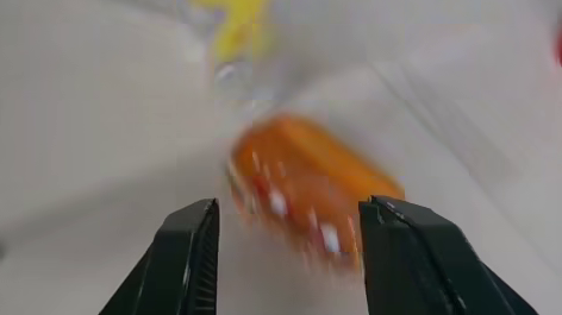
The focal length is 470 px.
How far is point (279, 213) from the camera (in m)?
0.170
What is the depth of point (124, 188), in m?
0.182
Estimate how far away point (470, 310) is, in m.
0.060
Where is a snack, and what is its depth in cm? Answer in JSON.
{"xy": [306, 188], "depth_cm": 16.9}
